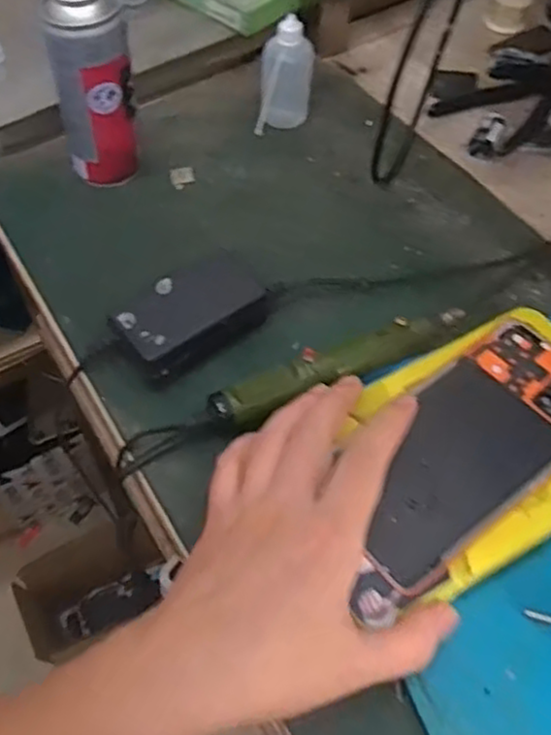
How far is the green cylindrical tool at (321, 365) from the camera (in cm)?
40.4
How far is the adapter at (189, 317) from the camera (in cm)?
43.2
